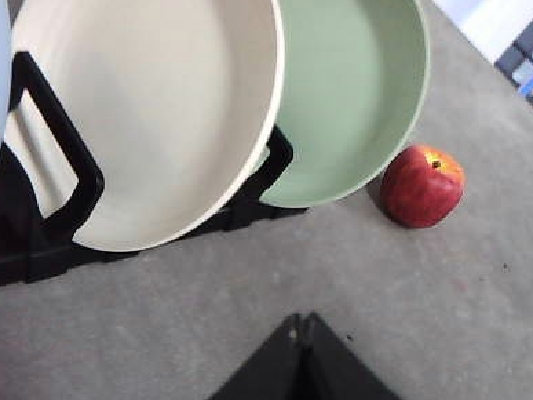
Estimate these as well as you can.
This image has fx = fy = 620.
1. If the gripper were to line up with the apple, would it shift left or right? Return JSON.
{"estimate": "right"}
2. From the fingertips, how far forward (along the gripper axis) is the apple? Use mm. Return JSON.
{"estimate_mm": 422}
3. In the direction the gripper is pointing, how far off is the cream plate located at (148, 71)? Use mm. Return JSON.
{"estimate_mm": 288}
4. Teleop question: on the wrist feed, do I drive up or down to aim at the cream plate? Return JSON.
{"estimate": "up"}
